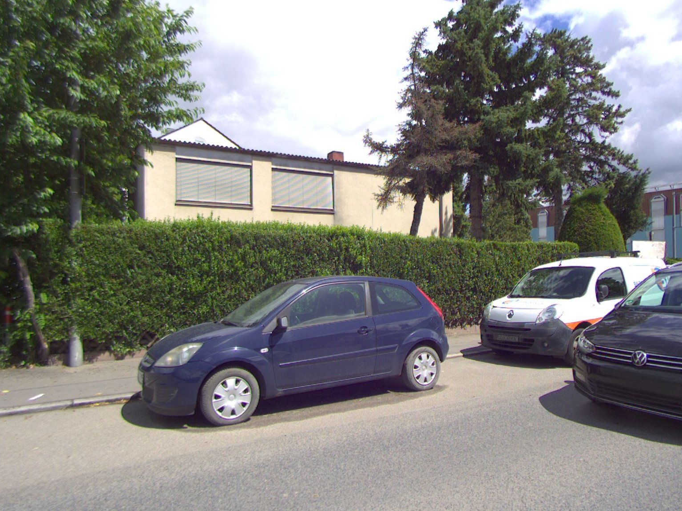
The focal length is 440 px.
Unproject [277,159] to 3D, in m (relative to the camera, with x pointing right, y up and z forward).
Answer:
(-2.66, 3.93, 18.62)

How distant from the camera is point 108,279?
7001mm

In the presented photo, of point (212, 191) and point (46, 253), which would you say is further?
point (212, 191)

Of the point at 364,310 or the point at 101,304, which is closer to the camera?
the point at 364,310

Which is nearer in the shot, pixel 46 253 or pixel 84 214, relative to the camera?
pixel 46 253

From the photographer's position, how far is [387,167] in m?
13.9

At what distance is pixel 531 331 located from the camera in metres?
6.94

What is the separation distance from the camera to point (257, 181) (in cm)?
1808

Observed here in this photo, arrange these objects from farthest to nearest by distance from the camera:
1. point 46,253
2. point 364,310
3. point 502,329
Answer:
point 502,329 → point 46,253 → point 364,310

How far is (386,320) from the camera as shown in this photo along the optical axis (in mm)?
5300

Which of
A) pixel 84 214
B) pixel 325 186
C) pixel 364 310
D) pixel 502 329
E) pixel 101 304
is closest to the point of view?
pixel 364 310

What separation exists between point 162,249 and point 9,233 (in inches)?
81.6

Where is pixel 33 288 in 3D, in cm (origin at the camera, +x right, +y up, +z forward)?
(-456, -47, 662)

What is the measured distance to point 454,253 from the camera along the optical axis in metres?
10.6

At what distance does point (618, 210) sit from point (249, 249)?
16713 mm

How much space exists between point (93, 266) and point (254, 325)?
3640mm

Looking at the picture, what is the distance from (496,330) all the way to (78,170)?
282 inches

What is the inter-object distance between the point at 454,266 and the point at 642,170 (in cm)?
1219

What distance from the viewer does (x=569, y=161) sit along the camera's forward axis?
21453 millimetres

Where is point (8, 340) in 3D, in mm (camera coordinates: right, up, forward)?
(-5004, -1231, 6705)

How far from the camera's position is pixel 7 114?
20.9 ft

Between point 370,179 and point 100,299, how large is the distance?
15253mm

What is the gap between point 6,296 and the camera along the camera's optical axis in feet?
23.0
